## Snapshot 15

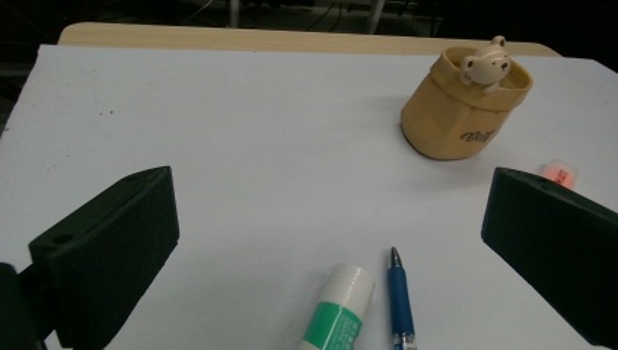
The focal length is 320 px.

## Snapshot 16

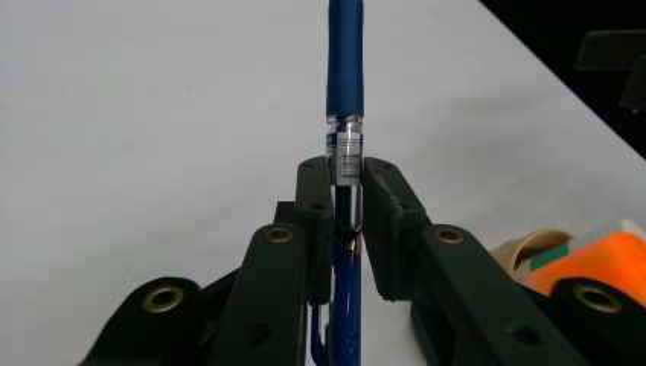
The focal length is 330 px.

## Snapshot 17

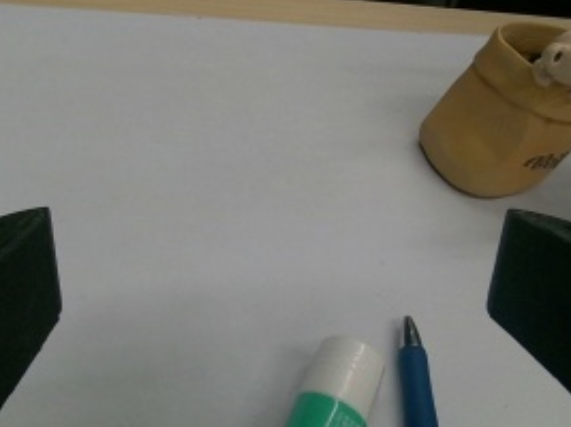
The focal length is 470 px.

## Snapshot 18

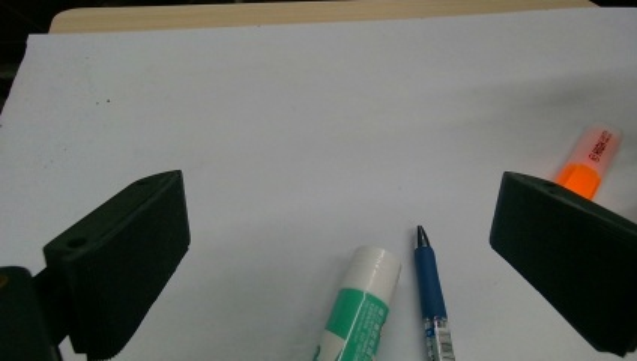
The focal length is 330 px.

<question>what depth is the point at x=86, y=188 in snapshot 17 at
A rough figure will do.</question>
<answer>about 21 cm</answer>
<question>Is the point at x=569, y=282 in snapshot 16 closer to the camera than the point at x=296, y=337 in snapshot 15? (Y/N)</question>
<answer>Y</answer>
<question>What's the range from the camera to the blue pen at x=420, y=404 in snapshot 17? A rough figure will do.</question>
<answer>about 18 cm</answer>
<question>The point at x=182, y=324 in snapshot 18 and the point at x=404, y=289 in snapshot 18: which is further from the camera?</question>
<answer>the point at x=404, y=289 in snapshot 18</answer>
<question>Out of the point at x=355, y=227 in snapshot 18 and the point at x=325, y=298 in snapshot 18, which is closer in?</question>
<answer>the point at x=325, y=298 in snapshot 18</answer>
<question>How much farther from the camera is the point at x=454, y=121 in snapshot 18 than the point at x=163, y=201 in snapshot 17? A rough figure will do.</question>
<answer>5 cm</answer>
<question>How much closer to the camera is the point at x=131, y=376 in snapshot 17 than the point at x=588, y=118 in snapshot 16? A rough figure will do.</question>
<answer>26 cm</answer>
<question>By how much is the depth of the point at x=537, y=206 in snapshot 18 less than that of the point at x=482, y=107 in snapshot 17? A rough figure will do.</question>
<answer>18 cm</answer>
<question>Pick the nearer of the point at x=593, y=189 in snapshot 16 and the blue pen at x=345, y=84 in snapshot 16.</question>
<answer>the blue pen at x=345, y=84 in snapshot 16</answer>
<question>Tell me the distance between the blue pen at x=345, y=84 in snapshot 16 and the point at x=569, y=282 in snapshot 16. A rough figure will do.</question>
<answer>about 7 cm</answer>
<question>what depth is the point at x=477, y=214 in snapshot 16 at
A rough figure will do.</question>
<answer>about 27 cm</answer>
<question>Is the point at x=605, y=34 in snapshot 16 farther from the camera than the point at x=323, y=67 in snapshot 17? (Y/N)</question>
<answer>N</answer>
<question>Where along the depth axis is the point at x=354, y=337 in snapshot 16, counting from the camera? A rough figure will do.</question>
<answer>about 9 cm</answer>
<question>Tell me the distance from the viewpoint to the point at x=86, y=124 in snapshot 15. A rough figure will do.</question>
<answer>about 24 cm</answer>
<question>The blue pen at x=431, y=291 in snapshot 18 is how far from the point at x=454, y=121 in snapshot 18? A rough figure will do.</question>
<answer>about 16 cm</answer>
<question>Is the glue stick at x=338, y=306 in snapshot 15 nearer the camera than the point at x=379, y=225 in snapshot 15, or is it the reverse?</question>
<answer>the glue stick at x=338, y=306 in snapshot 15</answer>
